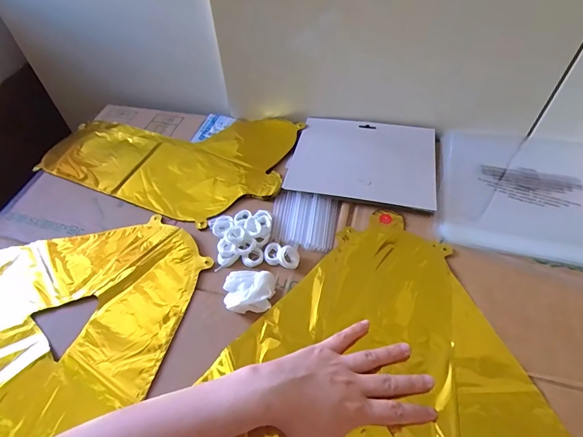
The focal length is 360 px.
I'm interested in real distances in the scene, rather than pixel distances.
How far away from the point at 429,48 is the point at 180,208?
47.9 cm

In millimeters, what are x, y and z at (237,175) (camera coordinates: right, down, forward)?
(-82, -64, 533)

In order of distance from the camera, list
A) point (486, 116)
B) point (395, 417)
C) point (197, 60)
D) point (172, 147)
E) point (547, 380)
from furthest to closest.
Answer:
1. point (197, 60)
2. point (486, 116)
3. point (172, 147)
4. point (547, 380)
5. point (395, 417)

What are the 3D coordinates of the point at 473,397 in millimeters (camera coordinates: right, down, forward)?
(162, 161, 344)

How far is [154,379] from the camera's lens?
353 millimetres

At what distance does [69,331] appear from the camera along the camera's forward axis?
38.0 centimetres

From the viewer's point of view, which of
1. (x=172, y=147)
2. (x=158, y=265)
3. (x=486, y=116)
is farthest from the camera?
(x=486, y=116)

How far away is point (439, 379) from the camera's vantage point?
1.157ft

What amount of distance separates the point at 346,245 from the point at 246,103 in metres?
0.321

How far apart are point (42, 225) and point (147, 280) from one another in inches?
7.83

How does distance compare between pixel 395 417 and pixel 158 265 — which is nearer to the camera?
pixel 395 417

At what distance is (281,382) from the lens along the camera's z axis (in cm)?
30.9

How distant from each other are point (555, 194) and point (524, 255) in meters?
0.110

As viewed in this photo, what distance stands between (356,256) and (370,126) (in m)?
0.243

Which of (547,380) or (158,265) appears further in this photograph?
(158,265)

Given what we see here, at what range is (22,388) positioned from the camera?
13.65 inches

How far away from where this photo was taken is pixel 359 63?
62.7 centimetres

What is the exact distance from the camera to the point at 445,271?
0.426 meters

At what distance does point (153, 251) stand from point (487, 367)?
380 mm

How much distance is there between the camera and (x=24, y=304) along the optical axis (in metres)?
0.428

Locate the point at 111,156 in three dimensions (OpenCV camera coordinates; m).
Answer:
(-0.295, -0.102, 0.569)

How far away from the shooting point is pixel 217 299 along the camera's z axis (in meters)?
0.406

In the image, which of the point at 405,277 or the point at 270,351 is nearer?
the point at 270,351
